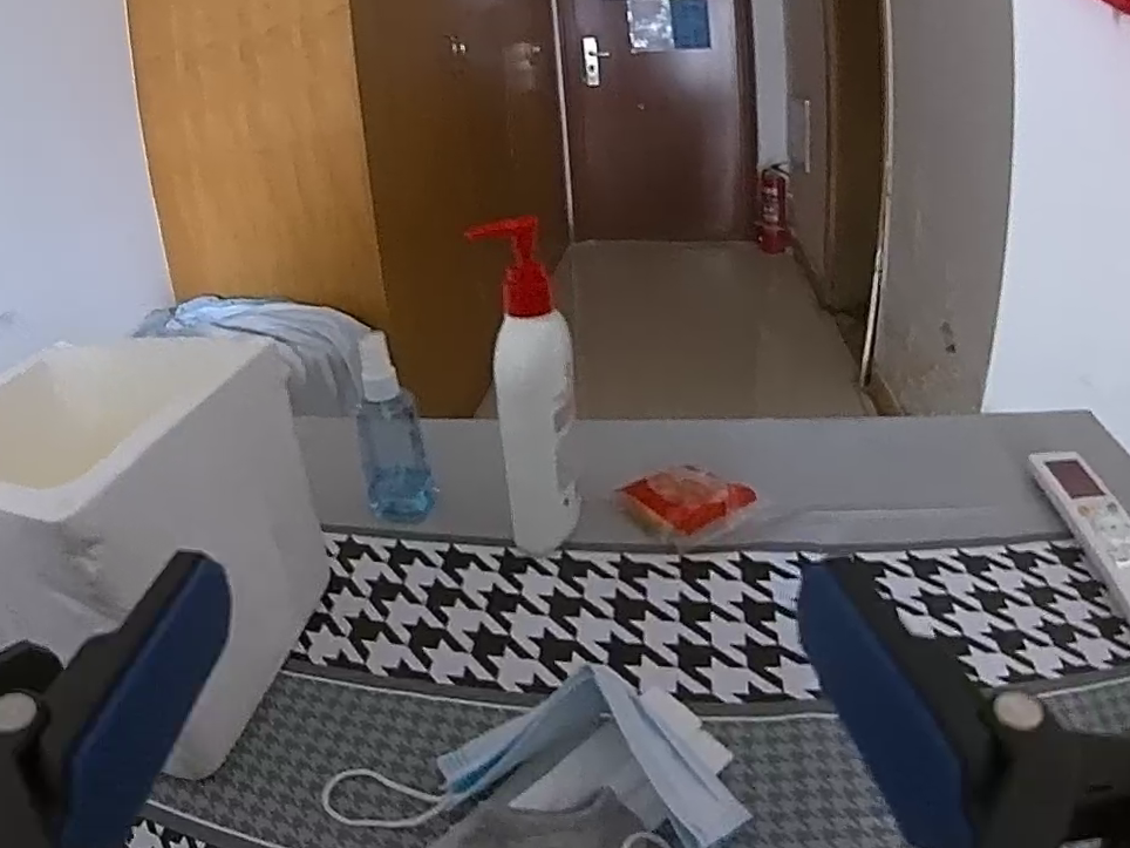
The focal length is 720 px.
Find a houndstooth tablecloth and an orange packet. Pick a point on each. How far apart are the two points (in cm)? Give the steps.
Houndstooth tablecloth: pixel (630, 615), depth: about 37.5 cm
Orange packet: pixel (688, 497), depth: about 43.1 cm
Difference across the image: about 7.0 cm
Depth difference = 43.1 - 37.5 = 5.6 cm
Distance = sqrt(difference across the image^2 + depth difference^2) = sqrt(7.0^2 + 5.6^2) = 9.0 cm
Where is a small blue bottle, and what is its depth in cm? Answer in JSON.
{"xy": [395, 439], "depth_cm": 46.3}
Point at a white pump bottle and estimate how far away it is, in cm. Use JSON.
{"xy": [536, 404], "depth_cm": 39.4}
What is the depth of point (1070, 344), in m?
1.129
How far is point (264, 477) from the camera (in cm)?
34.8
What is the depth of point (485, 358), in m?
2.321
